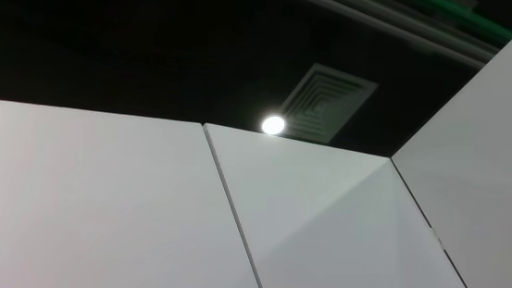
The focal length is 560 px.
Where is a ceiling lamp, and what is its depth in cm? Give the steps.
Location: (273, 123)
Opposite edges: (261, 125), (284, 125)
Apparent size = 284 - 261 = 23 px
True size ~ 11.6 cm
Depth = focal length * true size / apparent size = 560 * 11.6 / 23 = 282.4 cm
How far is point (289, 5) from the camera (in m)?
2.21
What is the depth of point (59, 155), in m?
0.60
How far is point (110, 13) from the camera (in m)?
1.95
